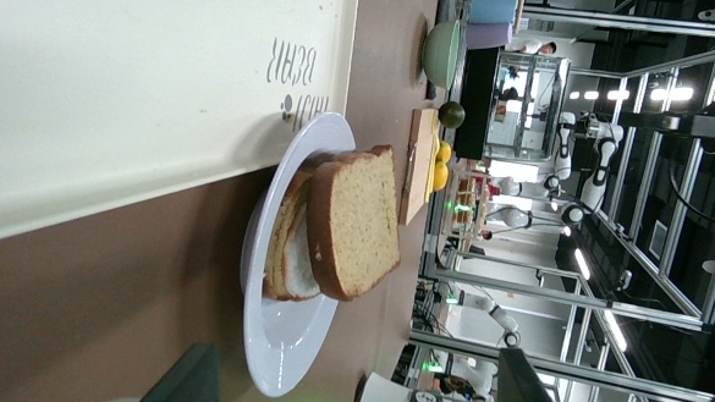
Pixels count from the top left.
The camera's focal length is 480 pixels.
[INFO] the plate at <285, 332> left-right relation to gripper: left
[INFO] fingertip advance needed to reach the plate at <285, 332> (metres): 0.208
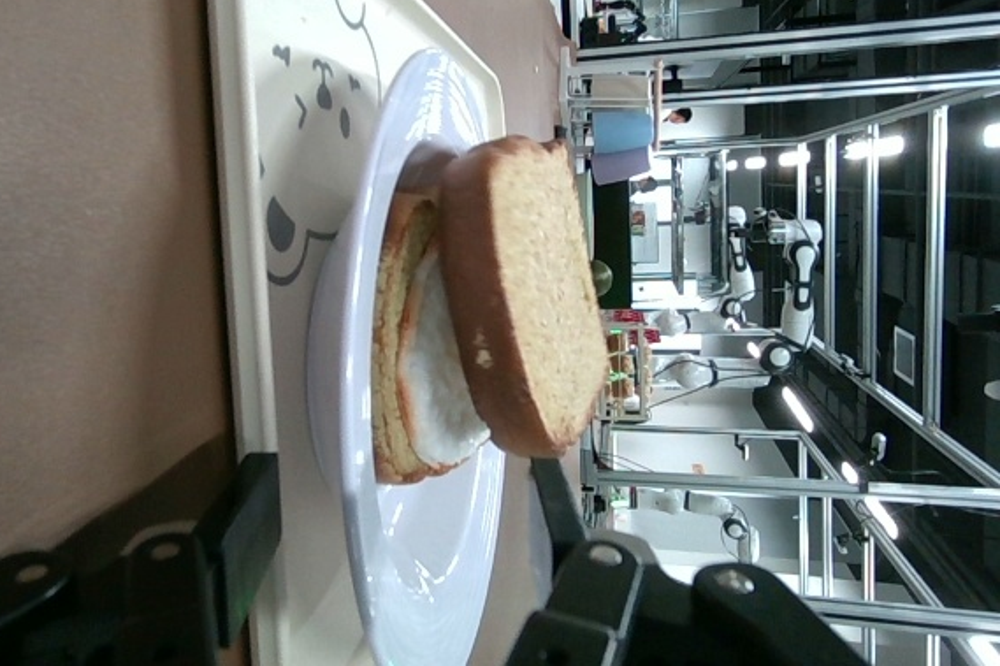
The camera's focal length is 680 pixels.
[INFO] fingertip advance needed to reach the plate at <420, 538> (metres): 0.072
